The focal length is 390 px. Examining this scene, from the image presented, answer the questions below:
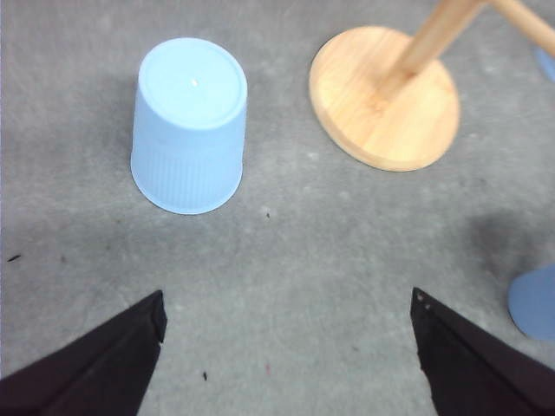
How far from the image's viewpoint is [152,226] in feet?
0.965

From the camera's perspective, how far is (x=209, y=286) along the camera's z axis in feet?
0.955

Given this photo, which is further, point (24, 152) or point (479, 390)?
point (24, 152)

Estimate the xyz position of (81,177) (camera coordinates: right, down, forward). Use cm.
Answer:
(-15.3, -2.2, 29.1)

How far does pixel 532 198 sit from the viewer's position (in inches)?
15.65

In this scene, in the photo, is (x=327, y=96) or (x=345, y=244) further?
(x=327, y=96)

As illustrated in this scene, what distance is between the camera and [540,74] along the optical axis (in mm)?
458

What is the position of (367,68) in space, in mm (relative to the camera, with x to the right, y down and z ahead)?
(75, -132, 377)

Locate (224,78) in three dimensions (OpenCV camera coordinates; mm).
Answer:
(-36, -73, 223)

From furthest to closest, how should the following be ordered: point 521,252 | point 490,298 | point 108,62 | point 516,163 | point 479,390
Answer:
point 516,163 → point 521,252 → point 490,298 → point 108,62 → point 479,390

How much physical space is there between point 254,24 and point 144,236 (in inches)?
8.84

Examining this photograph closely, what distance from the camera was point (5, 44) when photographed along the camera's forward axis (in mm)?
307

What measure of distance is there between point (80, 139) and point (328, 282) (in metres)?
0.220

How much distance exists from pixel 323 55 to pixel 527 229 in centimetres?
25.8

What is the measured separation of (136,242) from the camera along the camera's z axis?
28.8cm

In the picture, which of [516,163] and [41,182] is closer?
[41,182]

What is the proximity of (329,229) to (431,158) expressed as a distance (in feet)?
0.411

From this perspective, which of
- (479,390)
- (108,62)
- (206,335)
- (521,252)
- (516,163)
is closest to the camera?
(479,390)

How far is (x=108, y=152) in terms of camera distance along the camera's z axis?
302 millimetres

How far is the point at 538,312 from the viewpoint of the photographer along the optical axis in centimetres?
31.9

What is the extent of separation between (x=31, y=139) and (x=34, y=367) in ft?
0.861

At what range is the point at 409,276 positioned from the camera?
33.5cm
